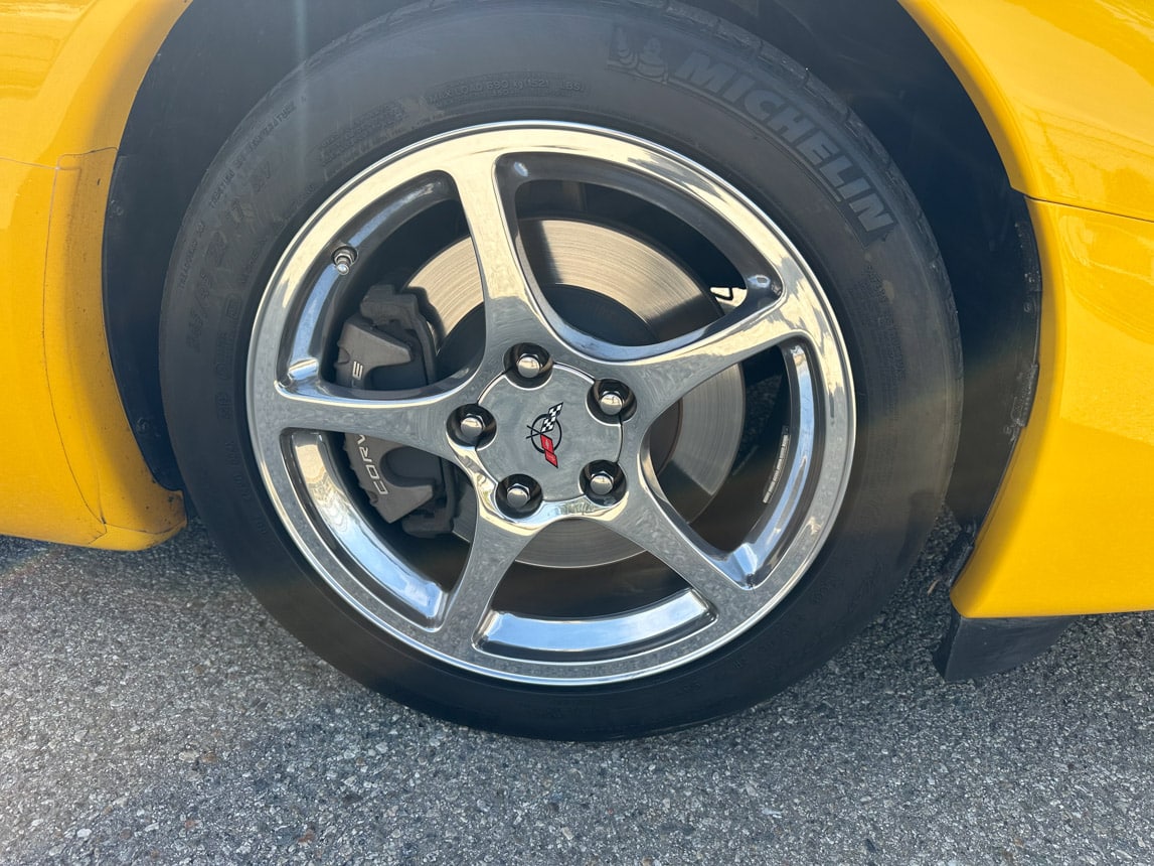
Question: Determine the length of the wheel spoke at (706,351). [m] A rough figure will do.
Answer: 0.16

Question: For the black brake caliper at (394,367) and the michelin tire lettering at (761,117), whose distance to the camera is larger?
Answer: black brake caliper

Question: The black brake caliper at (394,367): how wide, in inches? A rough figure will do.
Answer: 3

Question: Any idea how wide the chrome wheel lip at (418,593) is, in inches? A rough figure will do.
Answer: 19

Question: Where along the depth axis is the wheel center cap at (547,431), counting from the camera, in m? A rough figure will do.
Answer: 0.99

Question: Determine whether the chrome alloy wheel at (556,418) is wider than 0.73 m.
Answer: no

